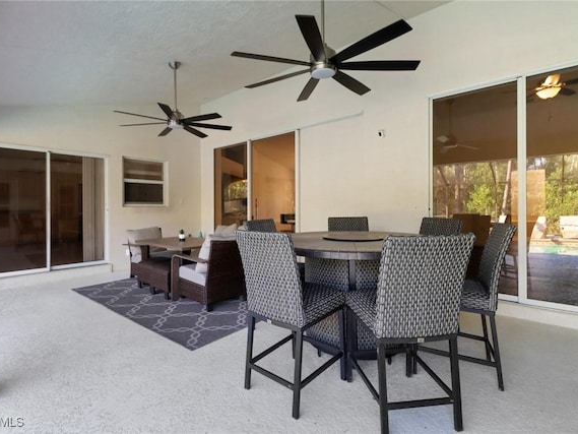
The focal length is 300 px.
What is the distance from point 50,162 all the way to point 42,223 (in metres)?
1.03

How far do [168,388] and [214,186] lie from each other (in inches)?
221

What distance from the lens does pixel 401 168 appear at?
417 centimetres

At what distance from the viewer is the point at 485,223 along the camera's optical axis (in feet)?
12.3

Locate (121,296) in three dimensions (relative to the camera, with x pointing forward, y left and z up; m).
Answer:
(3.96, 2.23, -1.05)

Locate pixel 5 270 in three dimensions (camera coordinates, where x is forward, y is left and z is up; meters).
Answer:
(4.51, 4.35, -0.82)

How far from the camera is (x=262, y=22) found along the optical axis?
3.70 meters

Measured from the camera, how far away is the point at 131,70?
427cm

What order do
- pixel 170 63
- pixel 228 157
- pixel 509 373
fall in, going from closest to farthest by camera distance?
pixel 509 373
pixel 170 63
pixel 228 157

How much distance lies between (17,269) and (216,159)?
417 centimetres

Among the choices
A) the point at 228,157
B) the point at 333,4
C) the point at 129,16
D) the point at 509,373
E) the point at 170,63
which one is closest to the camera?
the point at 509,373

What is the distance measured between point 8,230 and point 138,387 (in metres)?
4.40

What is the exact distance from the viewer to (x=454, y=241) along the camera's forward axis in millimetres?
1467

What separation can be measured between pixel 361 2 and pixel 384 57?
872 mm

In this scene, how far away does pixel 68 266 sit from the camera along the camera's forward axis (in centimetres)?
519

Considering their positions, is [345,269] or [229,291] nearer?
[345,269]

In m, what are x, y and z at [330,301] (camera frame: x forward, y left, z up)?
(1.92, -0.26, -0.53)

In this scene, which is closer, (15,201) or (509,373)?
(509,373)

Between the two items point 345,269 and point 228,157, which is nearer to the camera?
point 345,269

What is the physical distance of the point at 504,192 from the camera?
362 cm

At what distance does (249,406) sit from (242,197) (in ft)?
17.0

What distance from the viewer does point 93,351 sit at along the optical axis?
239 cm

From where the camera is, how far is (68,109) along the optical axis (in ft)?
16.5
